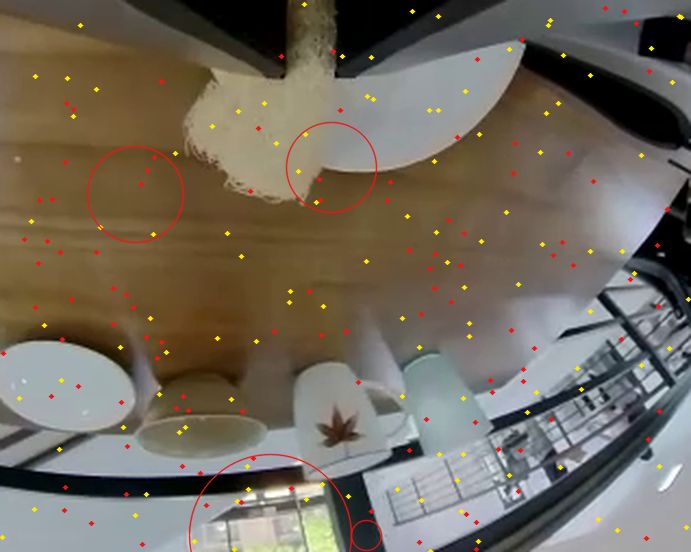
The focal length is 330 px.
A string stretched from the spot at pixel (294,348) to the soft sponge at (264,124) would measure 21cm.
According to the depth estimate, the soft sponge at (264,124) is 11cm from the camera.
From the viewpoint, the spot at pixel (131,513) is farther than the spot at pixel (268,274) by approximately 95cm.
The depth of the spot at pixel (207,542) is 307cm.
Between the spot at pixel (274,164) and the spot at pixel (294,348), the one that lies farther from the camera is the spot at pixel (294,348).
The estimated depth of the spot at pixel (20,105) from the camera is 9cm.
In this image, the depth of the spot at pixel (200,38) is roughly 6cm.
